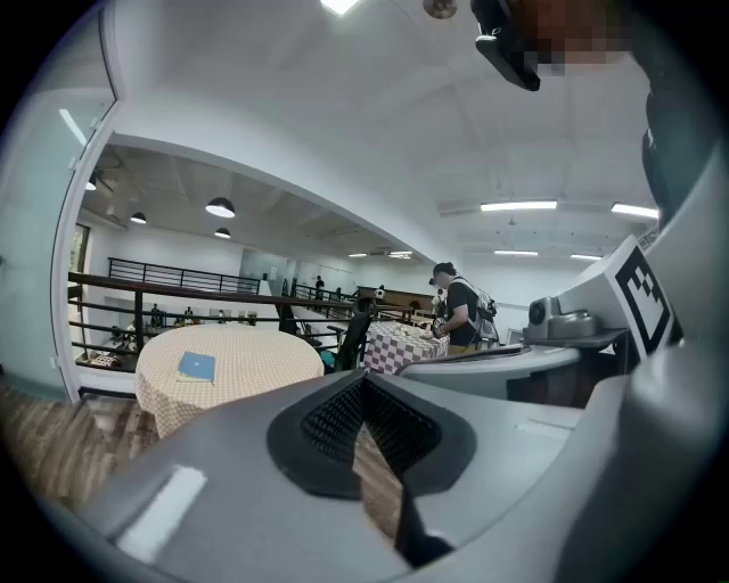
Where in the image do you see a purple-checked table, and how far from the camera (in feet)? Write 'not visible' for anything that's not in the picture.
(399, 338), 6 feet
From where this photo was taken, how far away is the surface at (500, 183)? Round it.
About 9 feet.
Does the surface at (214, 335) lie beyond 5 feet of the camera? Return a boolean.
False
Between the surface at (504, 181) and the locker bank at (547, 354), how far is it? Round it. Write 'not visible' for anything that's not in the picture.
not visible
